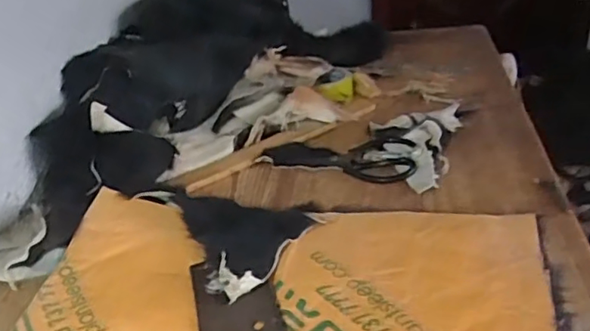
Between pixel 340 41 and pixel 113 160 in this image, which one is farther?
pixel 340 41

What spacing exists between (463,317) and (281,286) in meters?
0.212

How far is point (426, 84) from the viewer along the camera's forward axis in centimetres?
120.2

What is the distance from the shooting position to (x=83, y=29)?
1.104m

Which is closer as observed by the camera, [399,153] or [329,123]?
[399,153]

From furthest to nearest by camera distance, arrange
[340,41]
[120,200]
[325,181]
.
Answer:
[340,41] → [325,181] → [120,200]

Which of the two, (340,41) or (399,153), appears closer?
(399,153)

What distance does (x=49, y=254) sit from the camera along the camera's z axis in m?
0.786

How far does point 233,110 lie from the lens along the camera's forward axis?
41.34 inches

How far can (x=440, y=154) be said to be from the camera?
0.939 metres

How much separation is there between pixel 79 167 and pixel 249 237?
0.973 feet

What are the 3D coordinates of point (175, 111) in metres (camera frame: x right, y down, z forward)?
(-0.208, -0.094, 1.018)

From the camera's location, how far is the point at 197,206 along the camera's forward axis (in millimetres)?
812

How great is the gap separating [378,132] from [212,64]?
1.068 ft

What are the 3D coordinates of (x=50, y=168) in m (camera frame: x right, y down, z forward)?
(-0.357, 0.004, 0.852)

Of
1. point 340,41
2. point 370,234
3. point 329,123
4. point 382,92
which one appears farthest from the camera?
point 340,41

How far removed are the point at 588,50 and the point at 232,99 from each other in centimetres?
205.1

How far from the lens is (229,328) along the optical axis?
0.652 meters

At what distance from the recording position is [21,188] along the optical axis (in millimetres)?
861

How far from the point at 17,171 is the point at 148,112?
0.239 meters

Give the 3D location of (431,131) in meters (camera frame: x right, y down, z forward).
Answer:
(0.230, -0.058, 0.985)

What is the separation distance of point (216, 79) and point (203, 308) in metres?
0.510

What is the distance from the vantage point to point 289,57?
1.188 m
